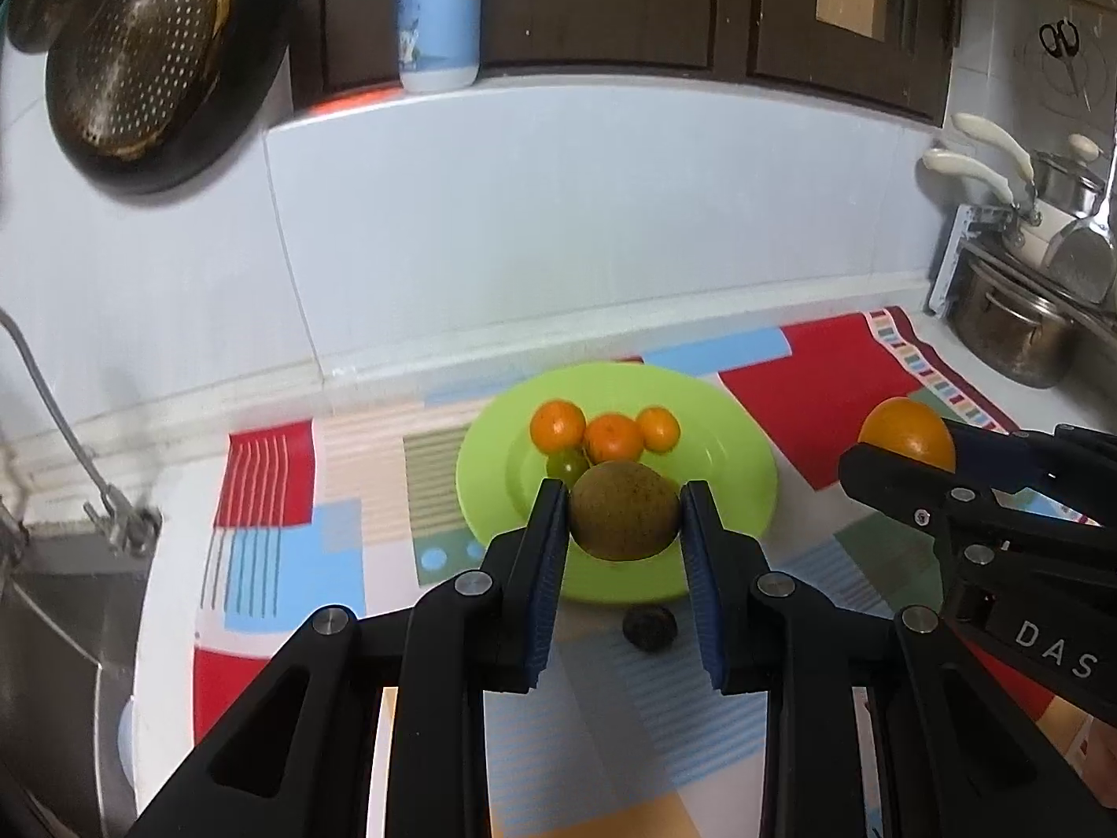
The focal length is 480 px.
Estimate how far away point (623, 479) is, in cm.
11.1
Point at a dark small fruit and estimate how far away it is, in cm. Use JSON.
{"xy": [649, 627], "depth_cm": 22.4}
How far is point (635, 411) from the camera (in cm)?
38.0
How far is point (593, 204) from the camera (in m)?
0.36
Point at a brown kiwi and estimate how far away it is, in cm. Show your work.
Location: (622, 510)
Opposite edges: (624, 460), (624, 560)
Span in pixels = 560 − 460 = 100 px
Actual span ≈ 2.4 cm
Depth = focal length × actual span / span in pixels = 480 × 2.4 / 100 = 11.5 cm
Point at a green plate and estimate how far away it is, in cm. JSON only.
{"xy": [723, 449], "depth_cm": 34.6}
